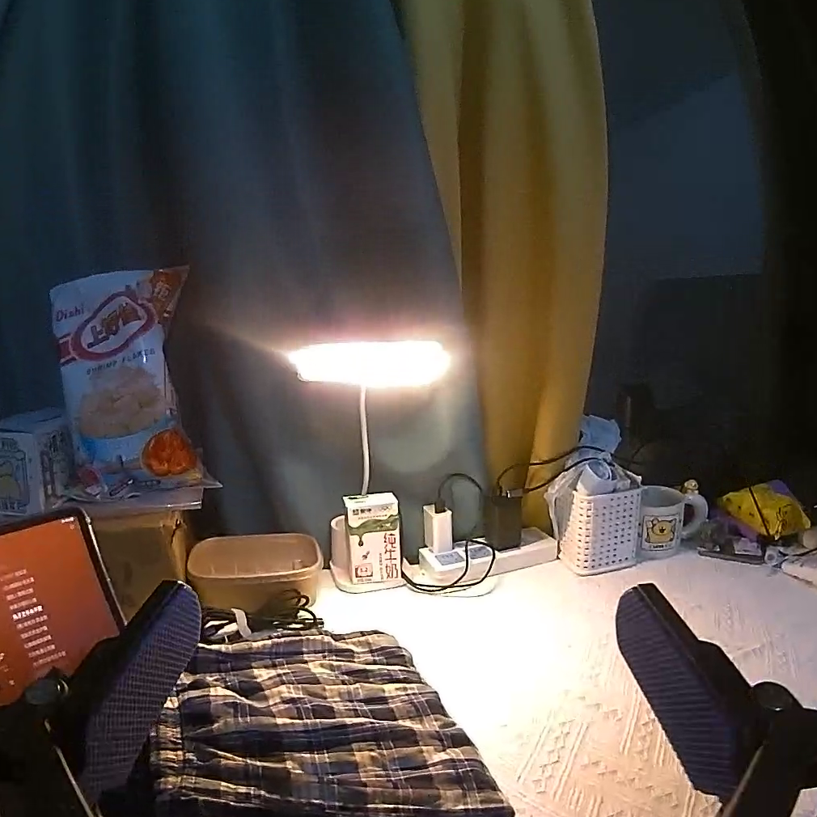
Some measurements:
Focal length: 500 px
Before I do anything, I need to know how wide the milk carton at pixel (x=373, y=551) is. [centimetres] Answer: 6.4 cm wide.
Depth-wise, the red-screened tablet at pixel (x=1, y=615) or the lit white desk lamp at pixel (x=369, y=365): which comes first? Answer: The red-screened tablet, I think.
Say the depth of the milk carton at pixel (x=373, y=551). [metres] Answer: Roughly 0.612 m from the viewpoint.
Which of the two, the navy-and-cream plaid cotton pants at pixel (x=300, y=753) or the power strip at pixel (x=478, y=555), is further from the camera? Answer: The farther one is the power strip.
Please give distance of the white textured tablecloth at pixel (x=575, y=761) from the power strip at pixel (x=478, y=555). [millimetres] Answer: roughly 346 mm
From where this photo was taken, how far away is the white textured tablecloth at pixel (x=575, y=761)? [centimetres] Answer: Its depth is about 32.3 cm.
